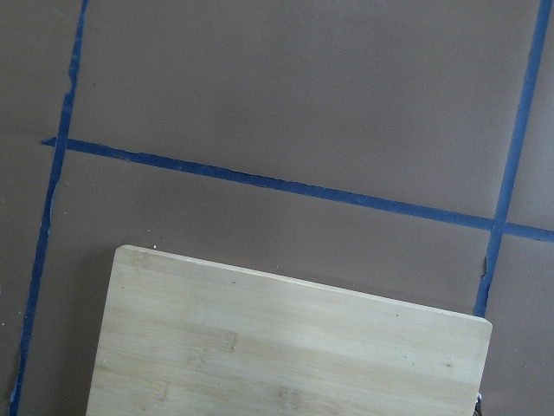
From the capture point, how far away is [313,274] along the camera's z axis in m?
0.362

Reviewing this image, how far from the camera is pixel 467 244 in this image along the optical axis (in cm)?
35.6

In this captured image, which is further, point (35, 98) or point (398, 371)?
point (35, 98)

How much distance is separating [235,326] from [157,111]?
20.6cm

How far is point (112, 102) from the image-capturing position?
369 millimetres

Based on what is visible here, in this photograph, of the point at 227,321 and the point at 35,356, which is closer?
the point at 227,321

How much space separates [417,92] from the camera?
0.355m

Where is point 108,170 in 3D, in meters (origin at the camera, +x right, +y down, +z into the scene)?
(-0.157, -0.034, 0.370)

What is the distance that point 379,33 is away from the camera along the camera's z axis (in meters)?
0.356

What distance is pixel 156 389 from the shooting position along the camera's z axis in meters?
0.355

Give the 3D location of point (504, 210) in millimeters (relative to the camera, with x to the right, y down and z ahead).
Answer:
(200, 3, 353)

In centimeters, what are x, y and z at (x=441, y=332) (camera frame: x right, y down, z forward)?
(14.1, 10.8, 34.5)

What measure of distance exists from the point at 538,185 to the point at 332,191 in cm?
18.0

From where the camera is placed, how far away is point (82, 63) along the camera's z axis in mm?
369

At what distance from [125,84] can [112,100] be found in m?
0.018

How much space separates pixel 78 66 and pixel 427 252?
1.184 ft

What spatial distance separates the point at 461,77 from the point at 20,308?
0.457m

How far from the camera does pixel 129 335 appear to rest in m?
0.355

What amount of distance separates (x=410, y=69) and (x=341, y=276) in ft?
0.635

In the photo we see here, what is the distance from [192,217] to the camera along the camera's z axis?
36.7cm
